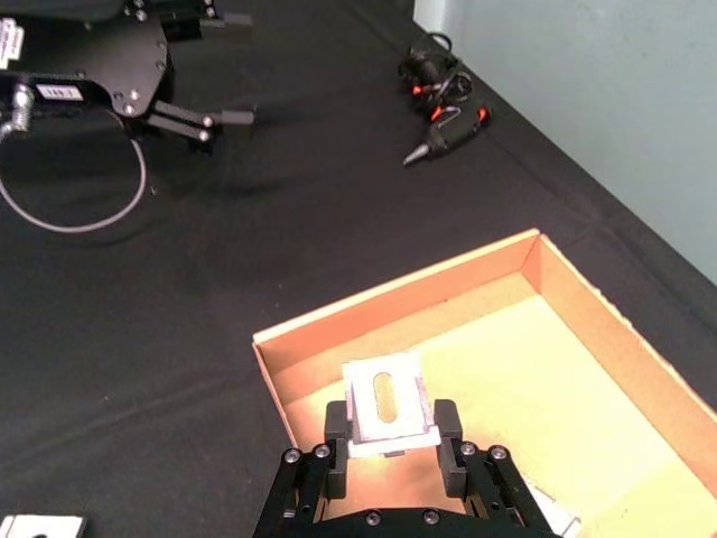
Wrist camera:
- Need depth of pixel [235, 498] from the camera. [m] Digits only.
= 0.223
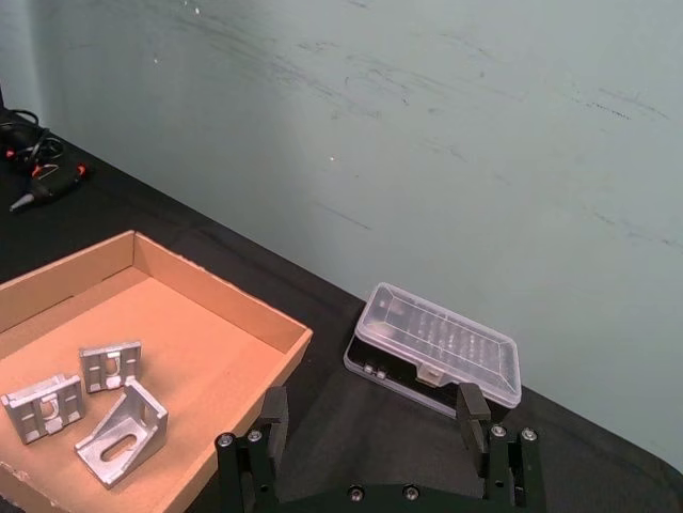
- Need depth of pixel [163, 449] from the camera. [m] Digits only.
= 0.279
